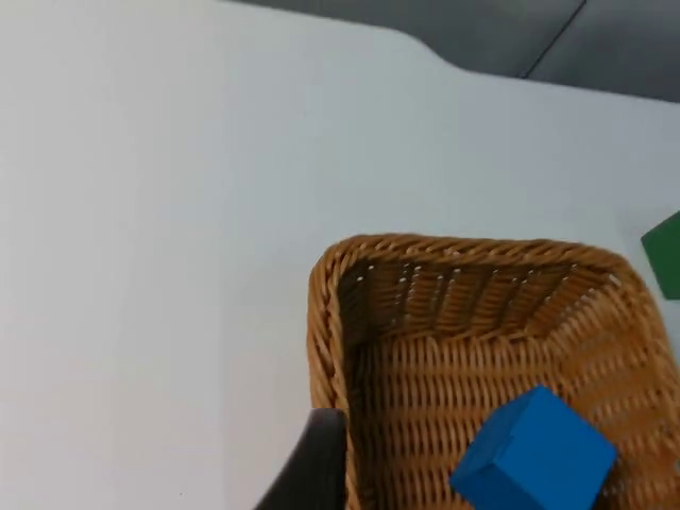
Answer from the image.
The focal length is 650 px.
**Say the depth of the point at 576,391.
1. 39 centimeters
2. 10 centimeters
3. 20 centimeters
4. 5 centimeters**
1

**Say the depth of the point at 371,363.
1. 36 centimeters
2. 56 centimeters**
1

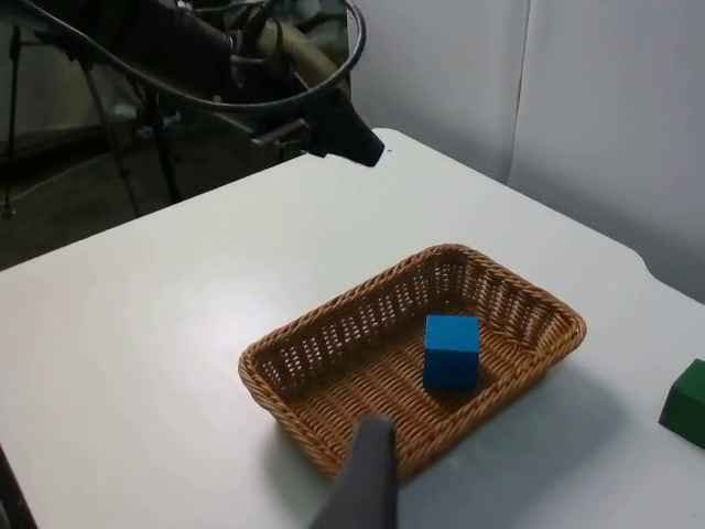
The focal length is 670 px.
**Say the depth of the point at 83,204.
1. 256 centimeters
2. 123 centimeters**
1

**Say the depth of the point at 695,152.
1. 130 centimeters
2. 77 centimeters**
2

